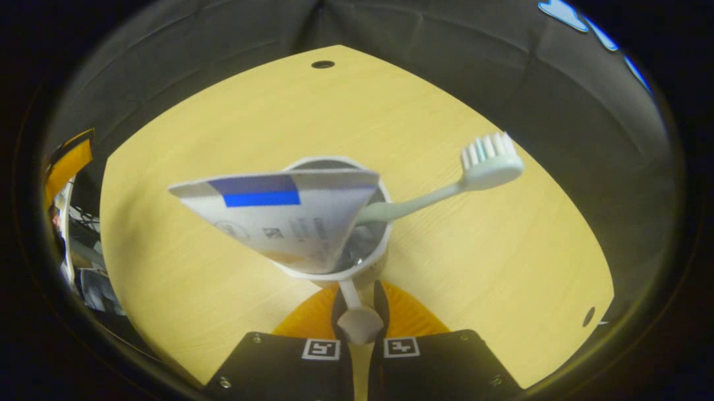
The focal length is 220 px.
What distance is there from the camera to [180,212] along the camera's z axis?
0.655 ft

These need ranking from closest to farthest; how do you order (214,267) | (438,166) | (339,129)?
(214,267)
(438,166)
(339,129)

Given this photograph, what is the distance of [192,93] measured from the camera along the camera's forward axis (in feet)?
2.065

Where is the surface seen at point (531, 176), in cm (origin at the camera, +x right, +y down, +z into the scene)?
(24.1, -4.2, 22.9)

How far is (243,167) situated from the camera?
232mm

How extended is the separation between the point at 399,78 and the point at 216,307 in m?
0.480

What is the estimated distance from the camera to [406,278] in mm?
173

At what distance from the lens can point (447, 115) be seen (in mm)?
284

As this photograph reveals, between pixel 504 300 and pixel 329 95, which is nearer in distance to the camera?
pixel 504 300

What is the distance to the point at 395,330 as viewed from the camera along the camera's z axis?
0.079m

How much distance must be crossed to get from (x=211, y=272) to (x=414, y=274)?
197 mm

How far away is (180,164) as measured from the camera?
9.22 inches

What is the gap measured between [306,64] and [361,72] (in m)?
0.135

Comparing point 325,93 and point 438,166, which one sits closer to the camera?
point 438,166

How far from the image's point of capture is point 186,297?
5.94 inches

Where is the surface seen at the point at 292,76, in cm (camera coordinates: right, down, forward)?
(-12.5, -28.0, 35.1)

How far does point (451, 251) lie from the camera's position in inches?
7.32

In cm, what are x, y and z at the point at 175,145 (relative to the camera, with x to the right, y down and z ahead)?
(-30.2, -10.9, 25.5)

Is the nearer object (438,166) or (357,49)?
(438,166)

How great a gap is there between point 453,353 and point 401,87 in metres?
0.399

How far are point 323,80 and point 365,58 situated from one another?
16.7 centimetres

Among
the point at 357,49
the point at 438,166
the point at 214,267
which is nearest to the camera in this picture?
the point at 214,267

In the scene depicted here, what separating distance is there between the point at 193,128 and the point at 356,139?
0.286 m
